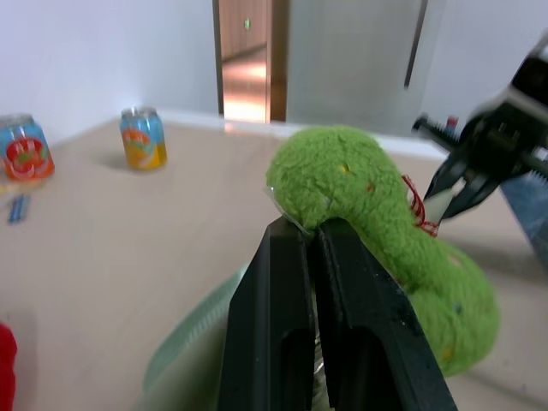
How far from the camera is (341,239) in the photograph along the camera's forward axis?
79 mm

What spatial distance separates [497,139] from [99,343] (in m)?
0.34

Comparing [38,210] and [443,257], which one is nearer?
[443,257]

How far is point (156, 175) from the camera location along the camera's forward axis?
523mm

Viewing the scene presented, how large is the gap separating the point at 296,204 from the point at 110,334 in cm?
25.8

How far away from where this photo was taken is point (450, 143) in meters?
0.25

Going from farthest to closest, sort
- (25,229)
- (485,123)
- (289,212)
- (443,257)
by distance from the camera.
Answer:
(25,229) → (485,123) → (443,257) → (289,212)

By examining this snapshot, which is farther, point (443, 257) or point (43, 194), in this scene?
point (43, 194)

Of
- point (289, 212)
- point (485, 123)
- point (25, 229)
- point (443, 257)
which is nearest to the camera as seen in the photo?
point (289, 212)

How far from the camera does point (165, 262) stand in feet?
1.15

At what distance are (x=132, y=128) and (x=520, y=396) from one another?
0.53 m

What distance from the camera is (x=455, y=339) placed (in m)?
0.10

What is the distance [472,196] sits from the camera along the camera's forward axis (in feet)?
0.78

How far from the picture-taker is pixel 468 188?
23.6cm

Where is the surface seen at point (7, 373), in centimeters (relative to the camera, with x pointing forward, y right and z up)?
(21.6, -17.6, -11.2)

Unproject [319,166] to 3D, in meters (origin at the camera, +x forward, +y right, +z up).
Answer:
(0.089, 0.012, 0.010)

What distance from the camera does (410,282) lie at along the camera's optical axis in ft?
0.35

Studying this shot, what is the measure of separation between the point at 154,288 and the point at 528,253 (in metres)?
0.42

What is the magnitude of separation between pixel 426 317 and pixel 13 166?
549mm

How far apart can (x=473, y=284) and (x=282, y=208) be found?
7.1 centimetres

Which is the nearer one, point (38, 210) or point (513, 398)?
point (513, 398)

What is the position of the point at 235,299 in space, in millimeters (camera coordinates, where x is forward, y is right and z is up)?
(67, -8, -19)

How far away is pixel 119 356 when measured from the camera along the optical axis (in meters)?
0.26
